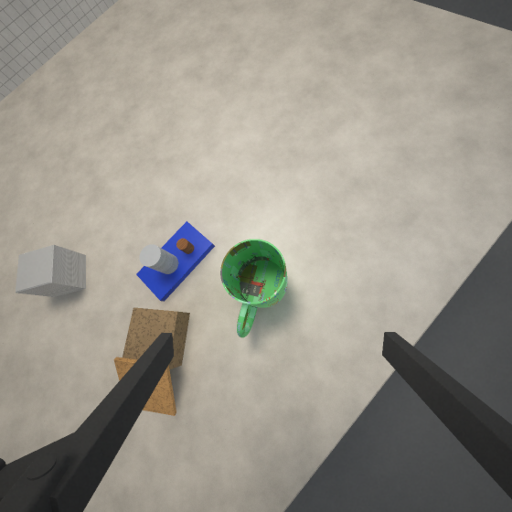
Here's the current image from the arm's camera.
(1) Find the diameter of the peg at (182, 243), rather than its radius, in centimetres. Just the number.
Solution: 1.8
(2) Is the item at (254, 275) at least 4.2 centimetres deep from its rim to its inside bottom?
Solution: yes
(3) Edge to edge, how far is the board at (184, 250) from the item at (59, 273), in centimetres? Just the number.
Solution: 9.8
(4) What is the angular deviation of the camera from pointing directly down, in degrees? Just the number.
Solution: 19
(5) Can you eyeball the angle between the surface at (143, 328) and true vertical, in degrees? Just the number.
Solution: 90
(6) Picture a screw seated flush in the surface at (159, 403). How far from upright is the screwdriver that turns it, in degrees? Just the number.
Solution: 34
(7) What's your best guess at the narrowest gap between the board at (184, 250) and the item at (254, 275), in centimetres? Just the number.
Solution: 6.2
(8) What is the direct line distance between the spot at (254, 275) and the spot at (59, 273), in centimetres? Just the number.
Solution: 29.3
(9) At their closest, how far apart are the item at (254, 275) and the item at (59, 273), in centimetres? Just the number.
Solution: 26.0
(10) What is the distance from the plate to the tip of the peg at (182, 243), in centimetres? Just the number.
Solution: 2.3
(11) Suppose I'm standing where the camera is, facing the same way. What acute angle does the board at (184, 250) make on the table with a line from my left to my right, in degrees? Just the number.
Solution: 48
